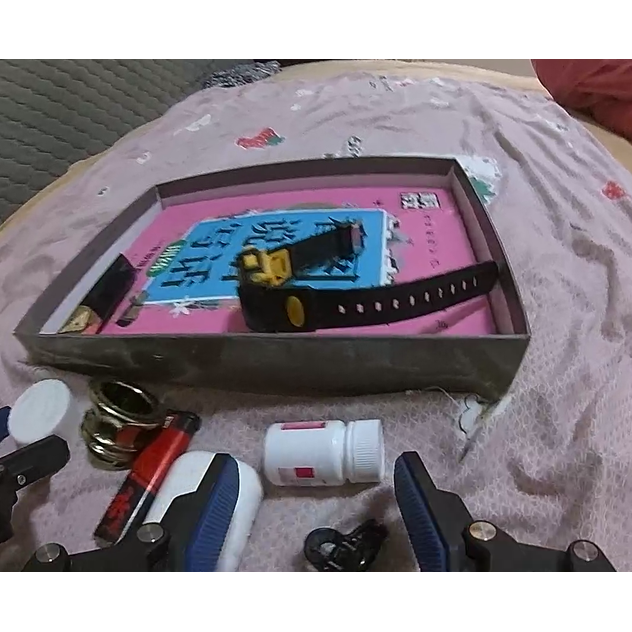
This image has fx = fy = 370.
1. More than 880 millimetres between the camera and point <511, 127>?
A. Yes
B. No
B
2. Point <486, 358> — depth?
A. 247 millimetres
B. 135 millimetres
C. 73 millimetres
B
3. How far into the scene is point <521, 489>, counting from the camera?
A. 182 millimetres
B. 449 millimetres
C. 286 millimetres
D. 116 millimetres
D
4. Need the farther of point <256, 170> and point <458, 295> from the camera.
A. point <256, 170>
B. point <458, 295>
A
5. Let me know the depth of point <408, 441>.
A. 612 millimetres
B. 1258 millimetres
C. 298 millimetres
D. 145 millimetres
D
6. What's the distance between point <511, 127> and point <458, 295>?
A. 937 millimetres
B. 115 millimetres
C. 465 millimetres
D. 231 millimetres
C
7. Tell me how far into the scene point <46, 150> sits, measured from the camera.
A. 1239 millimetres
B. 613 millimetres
B
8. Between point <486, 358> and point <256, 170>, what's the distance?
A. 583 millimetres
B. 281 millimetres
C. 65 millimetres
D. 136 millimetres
B
